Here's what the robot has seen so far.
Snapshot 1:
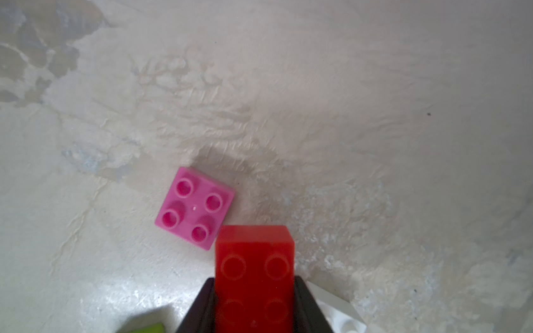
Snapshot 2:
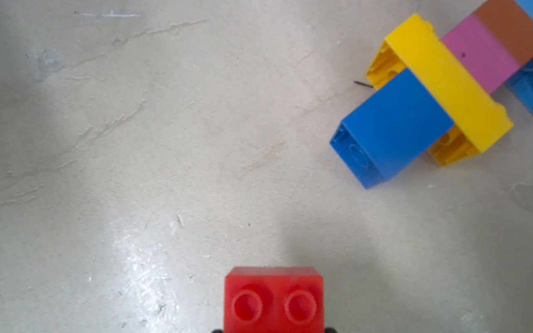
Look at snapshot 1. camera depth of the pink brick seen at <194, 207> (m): 0.110
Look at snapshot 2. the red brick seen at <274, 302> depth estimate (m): 0.085
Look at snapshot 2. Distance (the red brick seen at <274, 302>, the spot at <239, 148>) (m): 0.087
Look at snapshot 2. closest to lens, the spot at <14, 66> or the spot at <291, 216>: spot at <291, 216>
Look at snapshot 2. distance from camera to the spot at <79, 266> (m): 0.147
